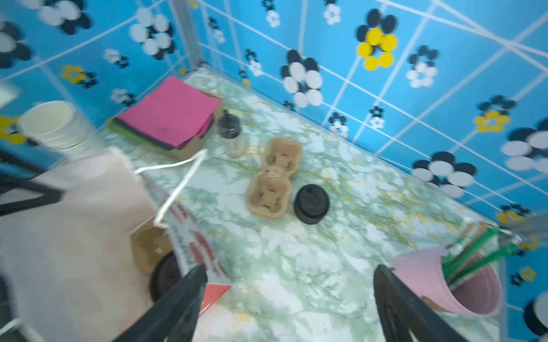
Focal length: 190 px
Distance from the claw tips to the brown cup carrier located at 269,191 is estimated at 41 cm.
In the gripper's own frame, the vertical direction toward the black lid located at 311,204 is down.
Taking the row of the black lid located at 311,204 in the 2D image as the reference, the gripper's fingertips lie below it.
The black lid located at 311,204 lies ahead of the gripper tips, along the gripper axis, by 32 cm.
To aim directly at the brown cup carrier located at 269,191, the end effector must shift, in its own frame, down.
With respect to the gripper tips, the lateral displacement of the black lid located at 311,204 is 6 cm to the right.
